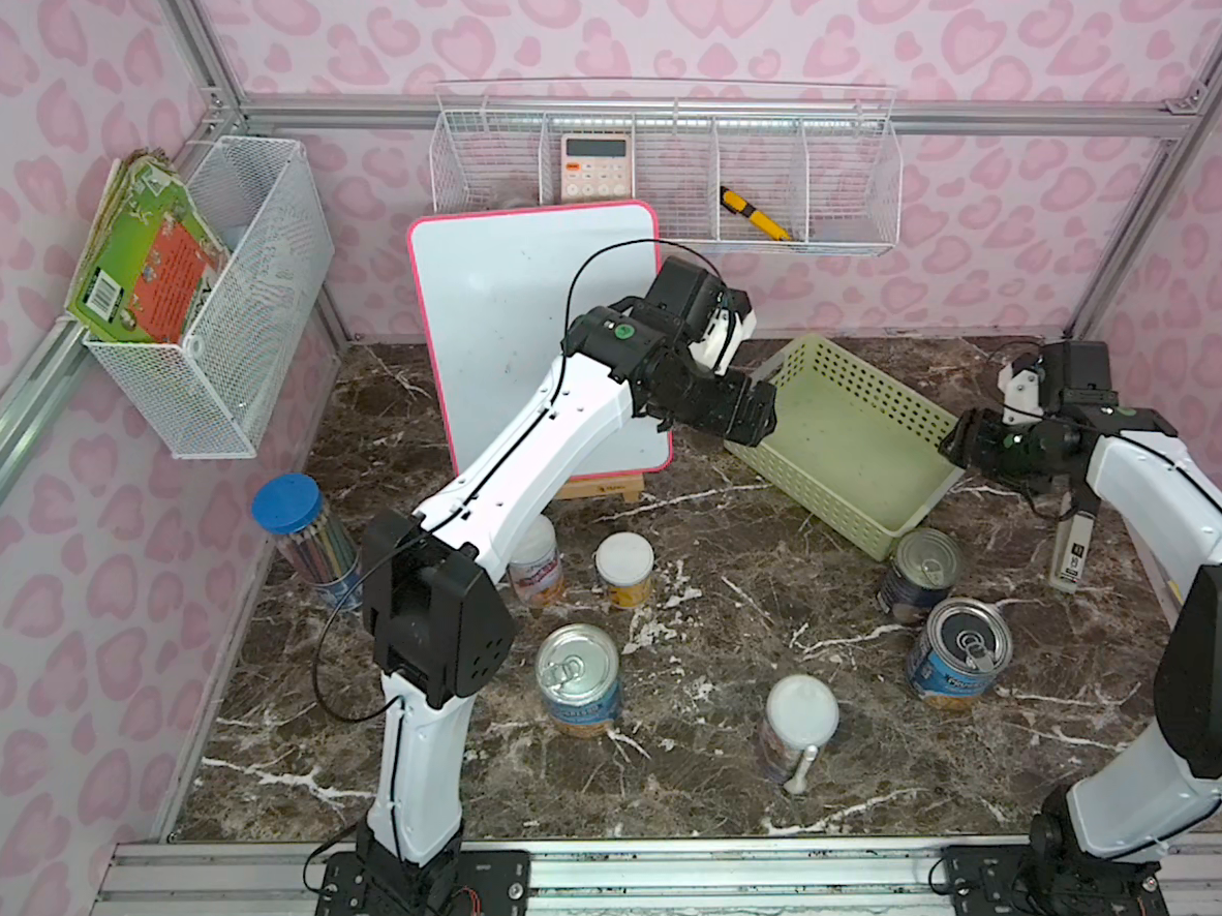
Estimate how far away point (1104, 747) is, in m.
0.837
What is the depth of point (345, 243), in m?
1.143
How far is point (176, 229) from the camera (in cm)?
78.2
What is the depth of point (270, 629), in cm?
93.3
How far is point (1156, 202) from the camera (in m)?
1.049
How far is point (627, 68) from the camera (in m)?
0.952
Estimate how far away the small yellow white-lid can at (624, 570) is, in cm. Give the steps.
Actual size ≈ 9.1 cm
Endpoints: (624, 532), (624, 608)
Size in pixels = 608 - 532 = 76 px
Focal length ≈ 770 px
Distance from the camera = focal length * actual size / size in pixels = 770 * 9.1 / 76 = 92.2 cm
